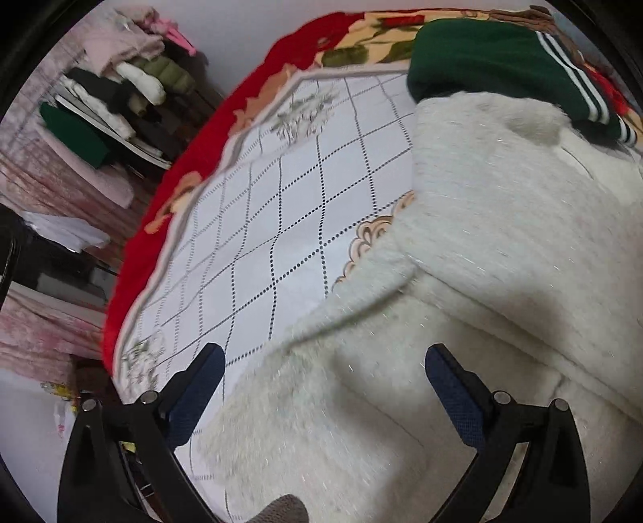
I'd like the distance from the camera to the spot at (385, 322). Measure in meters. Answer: 0.203 meters
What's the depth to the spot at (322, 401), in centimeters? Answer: 19.5 centimeters
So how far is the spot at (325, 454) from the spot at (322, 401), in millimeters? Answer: 52 millimeters
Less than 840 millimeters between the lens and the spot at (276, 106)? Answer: yes
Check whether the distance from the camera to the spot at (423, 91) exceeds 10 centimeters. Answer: yes
